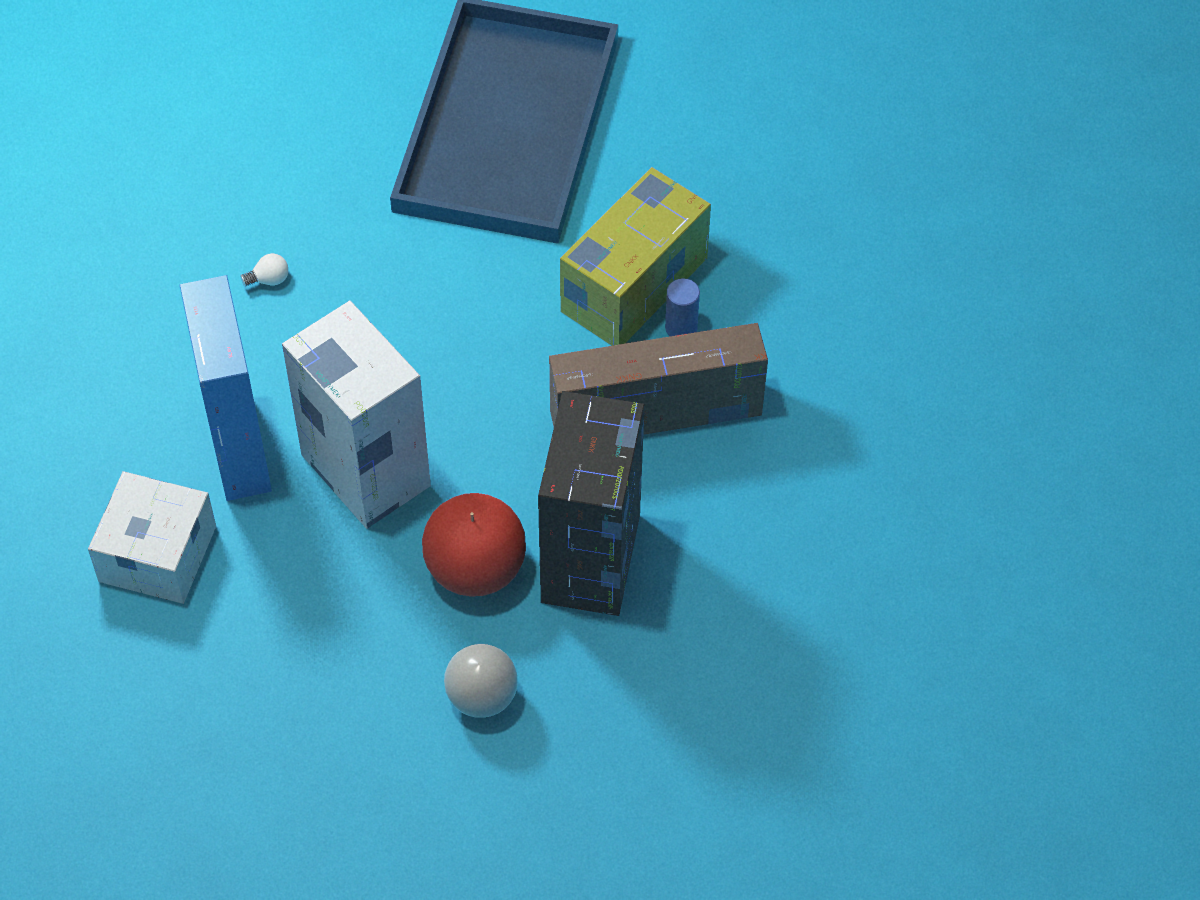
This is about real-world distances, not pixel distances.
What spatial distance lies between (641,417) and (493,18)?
579mm

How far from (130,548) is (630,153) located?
59.3cm

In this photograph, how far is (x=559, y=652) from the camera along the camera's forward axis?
2.004 meters

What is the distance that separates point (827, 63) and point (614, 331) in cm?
37.3

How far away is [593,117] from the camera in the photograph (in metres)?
2.280

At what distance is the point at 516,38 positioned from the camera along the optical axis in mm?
2336

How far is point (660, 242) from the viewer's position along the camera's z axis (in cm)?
212.0

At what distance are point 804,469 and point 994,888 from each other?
38.9 centimetres

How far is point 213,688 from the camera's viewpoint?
6.513 ft

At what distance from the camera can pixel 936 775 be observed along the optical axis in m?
1.950

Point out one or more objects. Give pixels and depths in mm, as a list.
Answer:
- cylinder (682, 307): 2120 mm
- box (358, 413): 1926 mm

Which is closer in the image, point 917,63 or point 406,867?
point 406,867

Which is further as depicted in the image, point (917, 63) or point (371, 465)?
point (917, 63)

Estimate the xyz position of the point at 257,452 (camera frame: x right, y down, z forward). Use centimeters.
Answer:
(-27.3, 0.2, 202.6)

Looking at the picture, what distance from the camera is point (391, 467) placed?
6.617 feet

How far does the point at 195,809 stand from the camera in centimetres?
193.1

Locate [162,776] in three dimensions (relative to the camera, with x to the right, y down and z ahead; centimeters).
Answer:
(-33.5, 25.0, 194.5)
